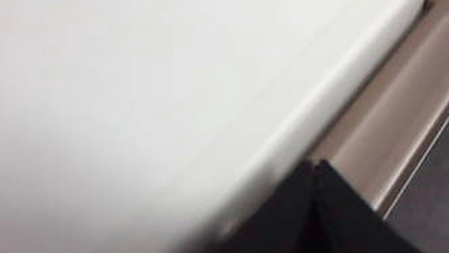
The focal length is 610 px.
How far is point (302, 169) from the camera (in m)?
0.124
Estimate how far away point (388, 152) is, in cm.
16.5
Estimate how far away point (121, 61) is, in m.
0.165
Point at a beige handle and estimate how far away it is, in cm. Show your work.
Position in the image: (414, 99)
Edges: (383, 64), (448, 113)
Apparent span = √((448 − 383)² + (113 − 64)²) = 81 px
True span ≈ 2.5 cm
Distance from the camera = focal length × true span / apparent span = 610 × 2.5 / 81 = 18.8 cm
